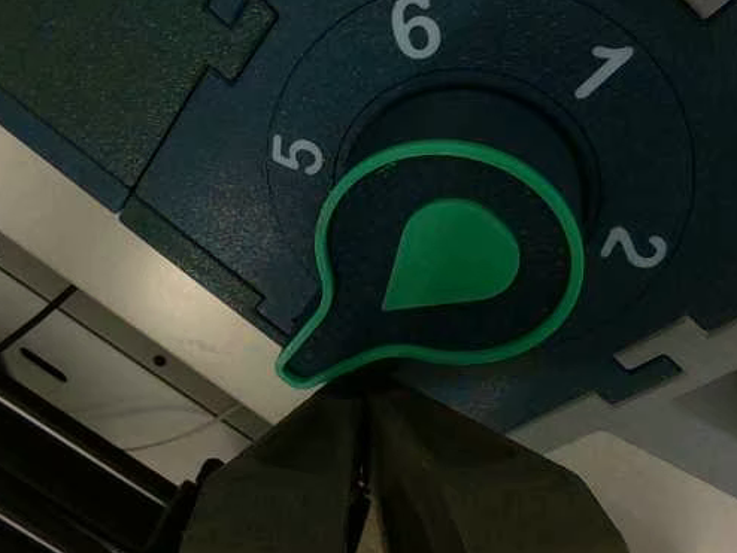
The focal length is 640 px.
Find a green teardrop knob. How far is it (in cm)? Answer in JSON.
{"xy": [448, 258], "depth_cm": 9.5}
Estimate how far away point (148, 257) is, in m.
0.273
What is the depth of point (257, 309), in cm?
14.5
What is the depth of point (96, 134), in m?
0.130
